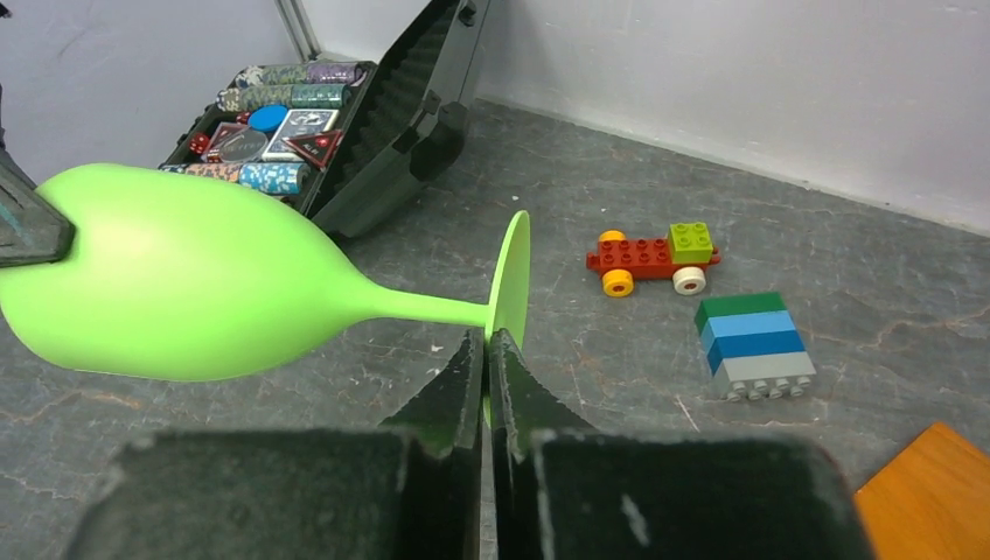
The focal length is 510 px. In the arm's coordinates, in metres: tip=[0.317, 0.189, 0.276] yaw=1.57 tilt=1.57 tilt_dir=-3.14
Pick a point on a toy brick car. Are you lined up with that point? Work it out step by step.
Toy brick car: pixel (675, 257)
Spot straight below the gripper: (530, 543)
Error right in the image ≈ 0.141 m
Error up in the image ≈ 0.219 m
Image right, in the arm's axes = (cos(yaw), sin(yaw)) = (cos(1.57), sin(1.57)) = (0.001, 1.000)
Image up, in the arm's axes = (-sin(yaw), cos(yaw)) = (-1.000, 0.001)
Move = error right × image right + error up × image up = 0.141 × (0.001, 1.000) + 0.219 × (-1.000, 0.001) = (-0.219, 0.141) m
Goal = tip + move = (0.317, 0.189) + (-0.219, 0.141) = (0.098, 0.330) m
Distance to move = √((-0.219)² + 0.141²) = 0.260 m
Lined up (within 0.02 m)? 0.260 ≥ 0.02, so no
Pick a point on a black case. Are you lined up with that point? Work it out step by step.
Black case: pixel (355, 181)
Spot straight below the gripper: (530, 543)
Error right in the image ≈ -0.127 m
Error up in the image ≈ 0.248 m
Image right, in the arm's axes = (cos(yaw), sin(yaw)) = (cos(1.57), sin(1.57)) = (0.001, 1.000)
Image up, in the arm's axes = (-sin(yaw), cos(yaw)) = (-1.000, 0.001)
Move = error right × image right + error up × image up = -0.127 × (0.001, 1.000) + 0.248 × (-1.000, 0.001) = (-0.248, -0.127) m
Goal = tip + move = (0.317, 0.189) + (-0.248, -0.127) = (0.069, 0.062) m
Distance to move = √((-0.248)² + (-0.127)²) = 0.279 m
Lined up (within 0.02 m)? 0.279 ≥ 0.02, so no
